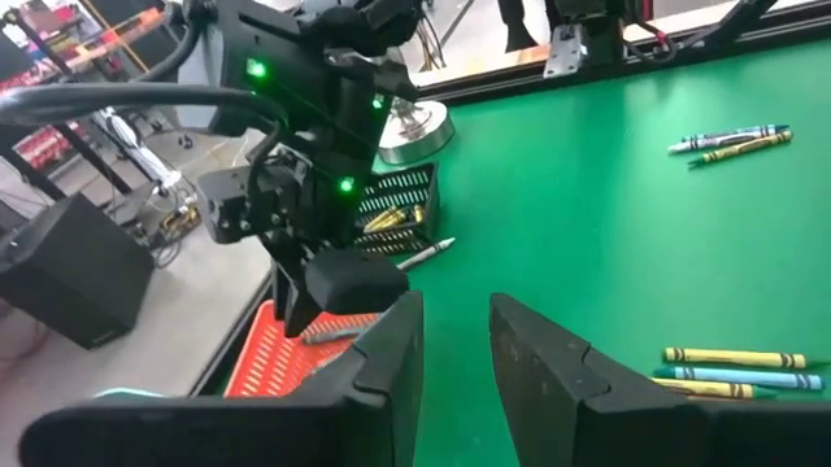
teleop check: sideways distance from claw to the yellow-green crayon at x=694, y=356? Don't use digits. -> Right: seven inches.
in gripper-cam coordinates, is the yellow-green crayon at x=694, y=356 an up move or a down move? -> Down.
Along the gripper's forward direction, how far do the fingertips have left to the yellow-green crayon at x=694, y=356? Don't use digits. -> Six inches.
